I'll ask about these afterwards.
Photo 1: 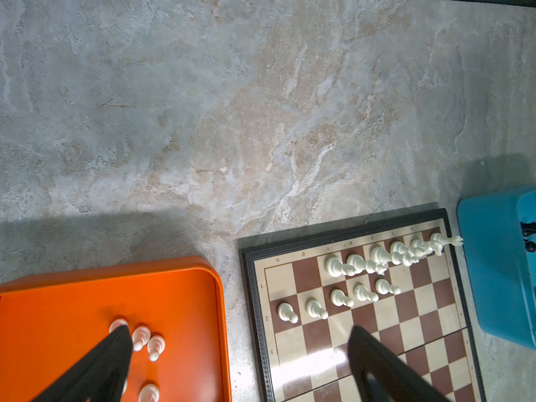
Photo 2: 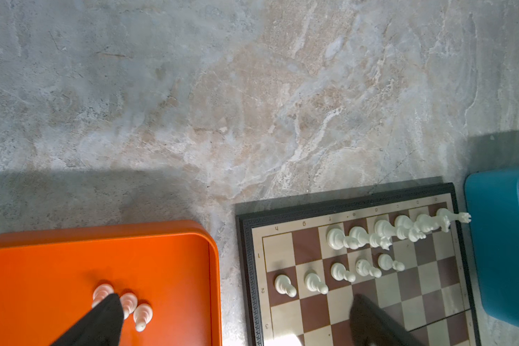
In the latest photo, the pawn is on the left.
